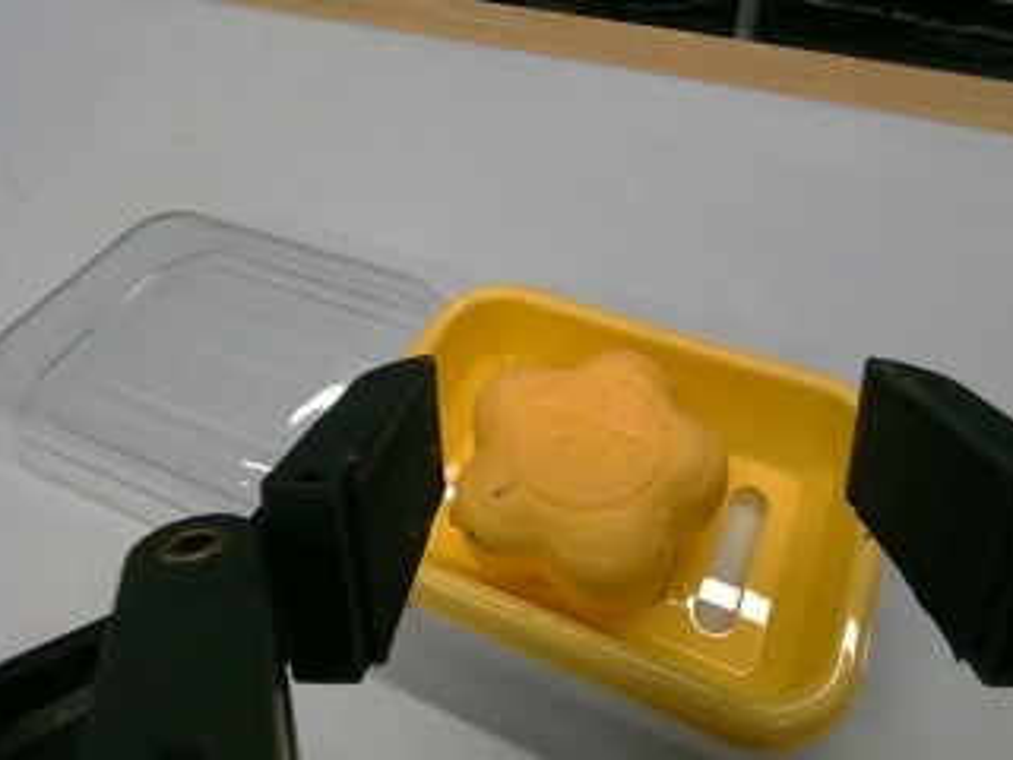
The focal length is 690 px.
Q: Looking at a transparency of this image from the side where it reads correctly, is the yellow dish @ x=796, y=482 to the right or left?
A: Right
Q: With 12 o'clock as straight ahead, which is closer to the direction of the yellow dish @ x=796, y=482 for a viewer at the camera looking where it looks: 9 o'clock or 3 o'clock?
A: 3 o'clock
